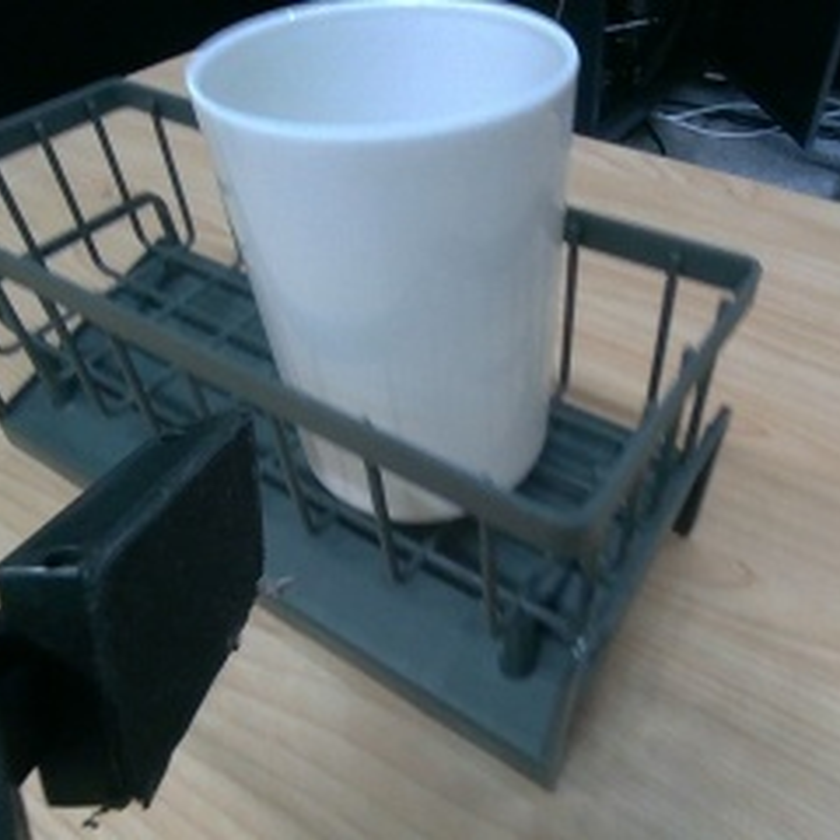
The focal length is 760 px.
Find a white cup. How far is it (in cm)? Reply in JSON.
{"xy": [383, 106], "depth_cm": 17.9}
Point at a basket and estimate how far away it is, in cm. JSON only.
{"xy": [96, 313], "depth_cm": 17.4}
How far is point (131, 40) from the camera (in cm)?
108.7
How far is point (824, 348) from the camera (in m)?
0.31
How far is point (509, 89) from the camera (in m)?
0.17
